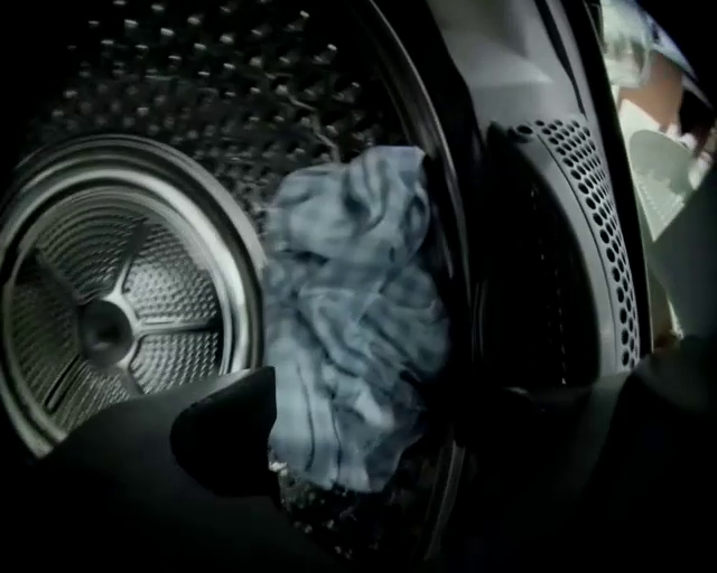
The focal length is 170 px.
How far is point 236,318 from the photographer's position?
258 mm

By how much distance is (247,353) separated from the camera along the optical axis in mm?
253

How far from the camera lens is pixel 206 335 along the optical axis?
8.69 inches

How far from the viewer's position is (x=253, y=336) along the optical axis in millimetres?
259

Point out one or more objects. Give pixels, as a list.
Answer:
- pale blue garment (347,335)

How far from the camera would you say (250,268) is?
0.260 metres

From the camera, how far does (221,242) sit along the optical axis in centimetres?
23.6

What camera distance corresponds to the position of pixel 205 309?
0.225 m
